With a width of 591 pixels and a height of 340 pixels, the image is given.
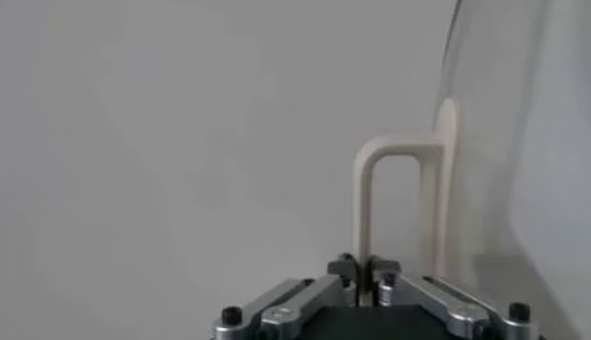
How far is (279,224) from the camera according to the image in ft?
2.042

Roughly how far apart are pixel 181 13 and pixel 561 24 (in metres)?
0.434

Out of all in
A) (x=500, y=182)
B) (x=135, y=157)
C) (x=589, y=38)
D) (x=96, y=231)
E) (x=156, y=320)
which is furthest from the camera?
(x=156, y=320)

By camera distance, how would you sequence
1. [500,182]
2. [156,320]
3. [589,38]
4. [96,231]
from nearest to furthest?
1. [589,38]
2. [500,182]
3. [96,231]
4. [156,320]

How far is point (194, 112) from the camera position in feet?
1.905

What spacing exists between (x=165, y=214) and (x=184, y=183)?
0.057 metres

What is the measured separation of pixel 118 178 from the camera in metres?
0.623

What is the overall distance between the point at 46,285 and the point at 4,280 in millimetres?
60

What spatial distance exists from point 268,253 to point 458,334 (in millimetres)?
505

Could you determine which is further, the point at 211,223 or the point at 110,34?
the point at 211,223

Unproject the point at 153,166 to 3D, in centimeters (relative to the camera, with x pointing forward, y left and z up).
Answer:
(61.4, 19.2, 0.5)

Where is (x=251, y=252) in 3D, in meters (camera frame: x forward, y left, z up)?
(0.645, 0.063, -0.120)

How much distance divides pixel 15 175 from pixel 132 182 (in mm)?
160

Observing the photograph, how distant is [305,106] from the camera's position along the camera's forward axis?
559 millimetres

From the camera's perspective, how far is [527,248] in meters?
0.477

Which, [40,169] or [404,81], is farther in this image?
[40,169]

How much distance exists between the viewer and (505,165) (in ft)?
1.761

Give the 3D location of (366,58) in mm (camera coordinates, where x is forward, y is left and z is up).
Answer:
(527, -88, 138)

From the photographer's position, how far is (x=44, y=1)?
0.550m

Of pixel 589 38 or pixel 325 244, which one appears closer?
pixel 589 38

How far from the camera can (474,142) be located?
54.8 centimetres

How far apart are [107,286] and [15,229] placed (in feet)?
0.492

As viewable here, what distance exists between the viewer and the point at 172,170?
2.011ft
